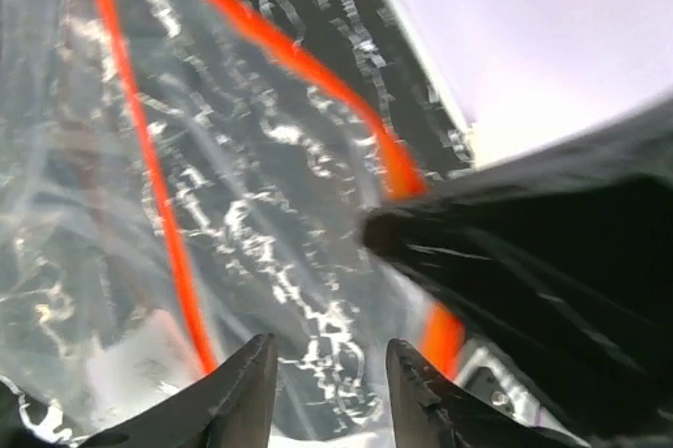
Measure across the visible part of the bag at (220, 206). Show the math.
Actual size ≈ 32.8 cm
Endpoints: (77, 428), (315, 61)
Size in the image = √((315 - 77)² + (428 - 61)²) = 437 px
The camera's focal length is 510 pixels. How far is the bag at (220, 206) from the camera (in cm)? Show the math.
Distance from the camera = focal length × actual size / size in the image = 510 × 32.8 / 437 = 38.3 cm
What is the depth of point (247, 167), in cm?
38.2
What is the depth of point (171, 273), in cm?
34.6
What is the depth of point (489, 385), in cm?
50.5
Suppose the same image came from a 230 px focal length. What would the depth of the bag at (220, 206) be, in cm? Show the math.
Distance from the camera = focal length × actual size / size in the image = 230 × 32.8 / 437 = 17.3 cm
